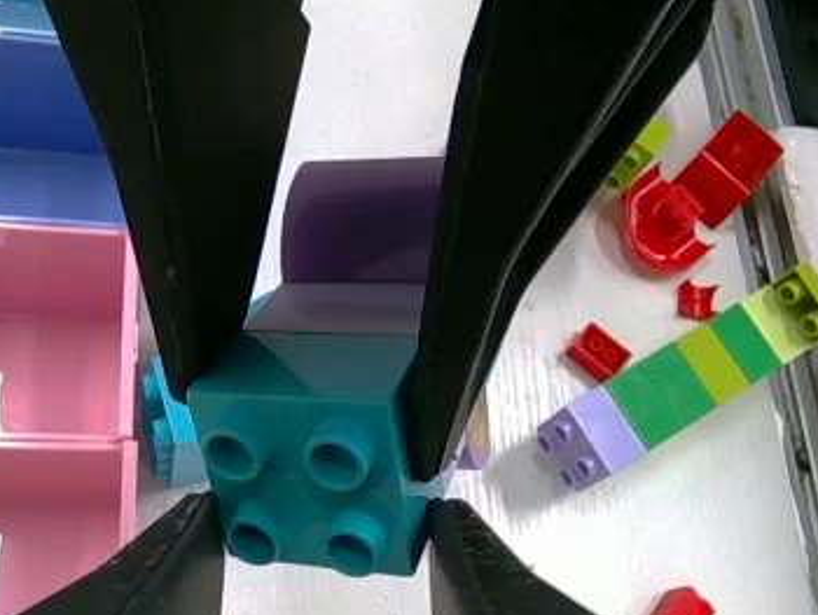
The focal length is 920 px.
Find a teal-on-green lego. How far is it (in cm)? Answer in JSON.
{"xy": [295, 410], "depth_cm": 12.8}
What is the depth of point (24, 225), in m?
0.299
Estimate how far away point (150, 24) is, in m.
0.099
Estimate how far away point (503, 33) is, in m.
0.086
